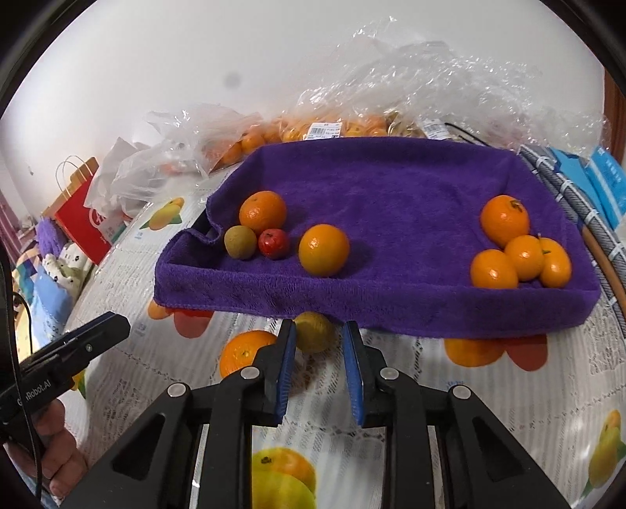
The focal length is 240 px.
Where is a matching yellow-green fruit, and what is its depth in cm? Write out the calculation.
Location: (240, 242)
Opposite edges: (240, 225), (240, 259)
Apparent span = 259 - 225 = 34 px
Real span: about 2.7 cm
Distance from the camera = focal length * real span / apparent span = 240 * 2.7 / 34 = 19.1 cm
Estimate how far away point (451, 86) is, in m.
0.25
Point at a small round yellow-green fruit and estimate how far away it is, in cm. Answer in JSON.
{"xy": [314, 337], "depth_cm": 12.3}
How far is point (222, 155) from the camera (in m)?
0.30
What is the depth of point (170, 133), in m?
0.23
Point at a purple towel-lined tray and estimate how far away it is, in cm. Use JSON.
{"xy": [391, 309], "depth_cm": 11.8}
